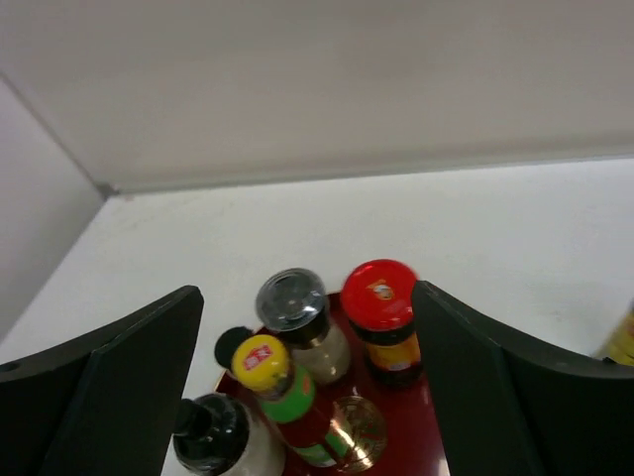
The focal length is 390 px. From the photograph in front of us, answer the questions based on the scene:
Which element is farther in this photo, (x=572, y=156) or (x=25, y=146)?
(x=25, y=146)

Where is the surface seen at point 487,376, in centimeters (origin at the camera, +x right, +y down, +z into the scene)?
(3.6, 2.9, 8.2)

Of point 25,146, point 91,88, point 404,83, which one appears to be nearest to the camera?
point 404,83

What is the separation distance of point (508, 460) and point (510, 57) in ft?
1.726

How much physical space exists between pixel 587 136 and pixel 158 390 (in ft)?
2.072

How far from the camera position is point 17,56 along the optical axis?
611 millimetres

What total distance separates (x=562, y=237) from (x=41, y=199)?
0.868m

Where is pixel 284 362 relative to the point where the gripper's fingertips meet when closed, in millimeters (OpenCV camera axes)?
(-17, 58, 100)

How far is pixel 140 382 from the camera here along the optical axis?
98 millimetres

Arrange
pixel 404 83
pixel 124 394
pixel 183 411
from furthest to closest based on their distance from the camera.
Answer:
1. pixel 404 83
2. pixel 183 411
3. pixel 124 394

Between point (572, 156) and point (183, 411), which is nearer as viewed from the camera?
point (183, 411)

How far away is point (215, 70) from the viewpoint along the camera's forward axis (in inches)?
22.39

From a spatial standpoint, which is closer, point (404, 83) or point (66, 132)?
point (404, 83)

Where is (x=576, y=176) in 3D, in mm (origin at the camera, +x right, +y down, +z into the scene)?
(344, -87, 515)

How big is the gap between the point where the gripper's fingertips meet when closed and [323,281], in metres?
0.362

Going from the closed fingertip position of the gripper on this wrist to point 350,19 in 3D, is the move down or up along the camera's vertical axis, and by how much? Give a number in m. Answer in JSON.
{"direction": "up", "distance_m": 0.293}

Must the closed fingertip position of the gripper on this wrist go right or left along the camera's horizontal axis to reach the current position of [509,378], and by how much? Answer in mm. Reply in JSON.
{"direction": "right", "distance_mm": 41}

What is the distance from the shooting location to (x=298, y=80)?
21.93 inches

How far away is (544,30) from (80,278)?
0.754 m

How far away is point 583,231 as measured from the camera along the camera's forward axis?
0.457m

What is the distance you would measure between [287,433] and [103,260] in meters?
0.520

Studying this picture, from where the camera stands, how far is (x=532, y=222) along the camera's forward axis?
1.589 ft

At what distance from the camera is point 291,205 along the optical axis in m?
0.624

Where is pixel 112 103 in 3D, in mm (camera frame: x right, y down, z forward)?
(-349, -233, 653)

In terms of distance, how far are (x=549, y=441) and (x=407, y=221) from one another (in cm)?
49.0

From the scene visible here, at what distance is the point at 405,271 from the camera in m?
0.320

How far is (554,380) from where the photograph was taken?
0.059 m
